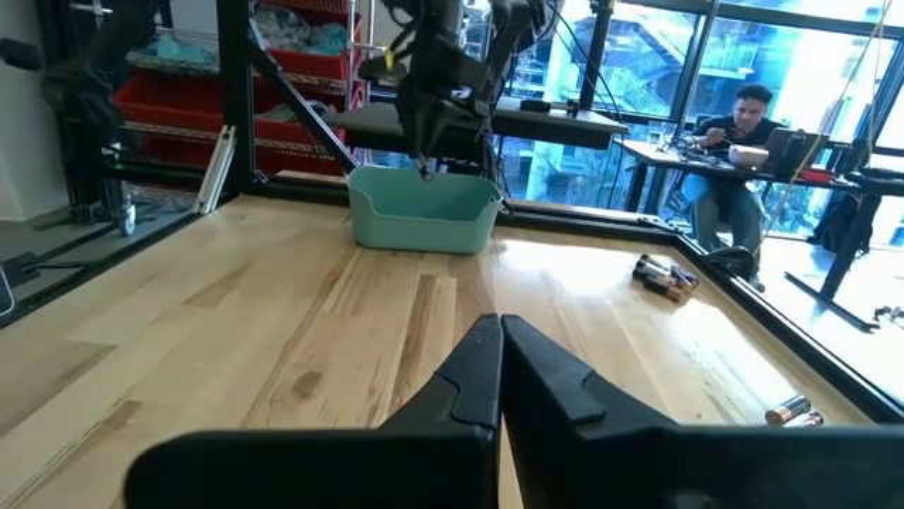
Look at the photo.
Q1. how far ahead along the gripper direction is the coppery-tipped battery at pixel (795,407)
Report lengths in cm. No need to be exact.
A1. 21

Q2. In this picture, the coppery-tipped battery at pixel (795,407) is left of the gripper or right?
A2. right

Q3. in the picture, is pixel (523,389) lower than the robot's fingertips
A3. yes

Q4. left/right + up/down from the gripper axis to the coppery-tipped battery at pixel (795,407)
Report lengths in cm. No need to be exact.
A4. 26 right / 19 down

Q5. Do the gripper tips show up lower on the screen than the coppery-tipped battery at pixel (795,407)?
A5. no

